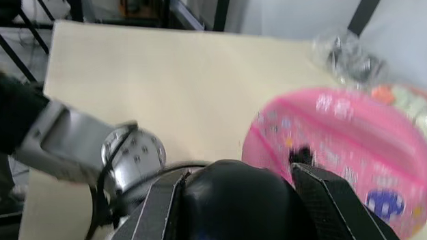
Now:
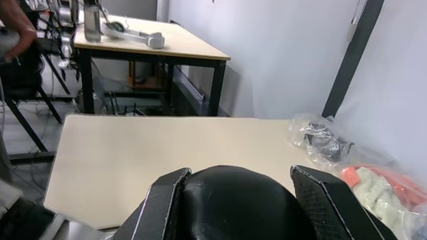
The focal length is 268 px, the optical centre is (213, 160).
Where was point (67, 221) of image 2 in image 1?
[67, 110]
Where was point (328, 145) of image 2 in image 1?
[357, 64]
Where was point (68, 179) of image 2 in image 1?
[63, 87]
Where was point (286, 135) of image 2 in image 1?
[306, 56]
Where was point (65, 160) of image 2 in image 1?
[57, 68]
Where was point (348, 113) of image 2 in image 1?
[376, 33]
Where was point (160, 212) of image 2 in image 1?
on the gripper
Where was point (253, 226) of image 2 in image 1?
on the gripper
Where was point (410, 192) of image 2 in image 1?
out of view
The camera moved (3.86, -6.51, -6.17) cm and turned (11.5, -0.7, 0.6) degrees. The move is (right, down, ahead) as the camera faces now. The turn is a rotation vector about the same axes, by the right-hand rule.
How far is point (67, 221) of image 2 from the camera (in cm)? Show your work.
Same point in image 1: (67, 110)
Lens distortion: small
Without the rotation = (67, 110) rotated by (-11.5, 0.7, -0.6) degrees = (73, 166)
Disparity in y = 166 - 221 = -55 px
Pixels from centre = 166 - 160 = 6 px
Depth = (focal length * move down - pixels from centre * move ahead) / disparity = (268 * (-6.51) - 6 * (-6.17)) / (-55) = (-1744.68 - (-37.02)) / (-55) = -1707.66 / (-55) = 31.0 cm
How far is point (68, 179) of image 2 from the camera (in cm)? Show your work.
Same point in image 1: (63, 87)
Lens distortion: small
Without the rotation = (63, 87) rotated by (-11.5, 0.7, -0.6) degrees = (72, 144)
Disparity in y = 144 - 179 = -35 px
Pixels from centre = 144 - 160 = -16 px
Depth = (focal length * move down - pixels from centre * move ahead) / disparity = (268 * (-6.51) - (-16) * (-6.17)) / (-35) = (-1744.68 - 98.72) / (-35) = -1843.4 / (-35) = 52.7 cm
